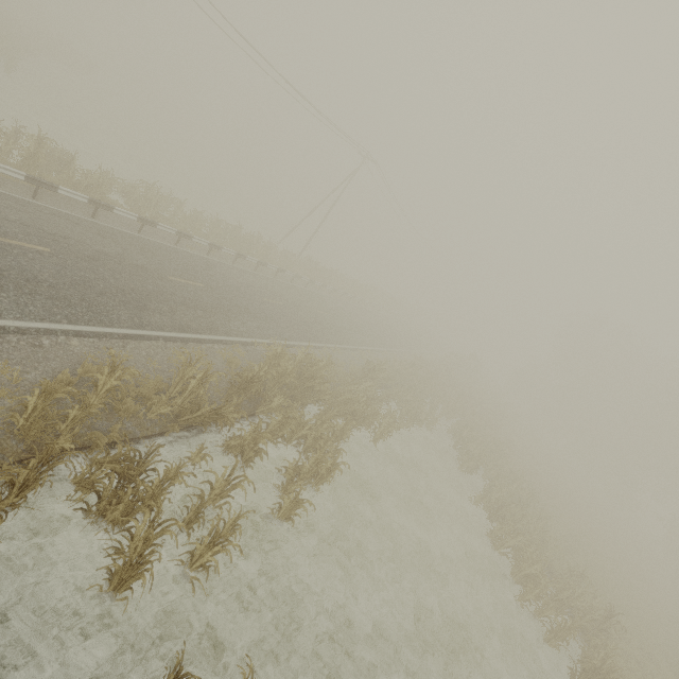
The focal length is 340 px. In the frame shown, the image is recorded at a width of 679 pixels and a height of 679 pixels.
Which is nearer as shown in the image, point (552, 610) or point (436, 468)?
point (552, 610)

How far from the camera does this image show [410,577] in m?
11.2

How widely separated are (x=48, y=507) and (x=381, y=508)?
33.8ft

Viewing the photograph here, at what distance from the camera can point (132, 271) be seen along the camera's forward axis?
12.9 m

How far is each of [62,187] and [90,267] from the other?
455cm

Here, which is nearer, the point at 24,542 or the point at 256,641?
the point at 24,542

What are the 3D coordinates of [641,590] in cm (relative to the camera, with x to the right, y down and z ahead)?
(1970, 1637, 2216)

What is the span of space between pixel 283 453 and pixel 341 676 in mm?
6002

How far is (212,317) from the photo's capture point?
559 inches

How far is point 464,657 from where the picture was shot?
10.1 metres

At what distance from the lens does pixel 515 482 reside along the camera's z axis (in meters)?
18.9

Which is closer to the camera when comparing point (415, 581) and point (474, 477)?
point (415, 581)

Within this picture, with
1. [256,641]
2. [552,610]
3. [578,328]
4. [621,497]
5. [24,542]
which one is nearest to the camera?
[24,542]

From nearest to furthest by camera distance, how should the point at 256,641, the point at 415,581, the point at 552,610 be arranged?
the point at 256,641 → the point at 415,581 → the point at 552,610

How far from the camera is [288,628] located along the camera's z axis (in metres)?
7.57

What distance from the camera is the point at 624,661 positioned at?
1363cm

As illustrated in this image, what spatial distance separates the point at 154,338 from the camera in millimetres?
11000

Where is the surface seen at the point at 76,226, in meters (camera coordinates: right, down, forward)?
(-10.08, -4.34, 13.03)

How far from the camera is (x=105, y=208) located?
1462cm

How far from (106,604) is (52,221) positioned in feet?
41.4
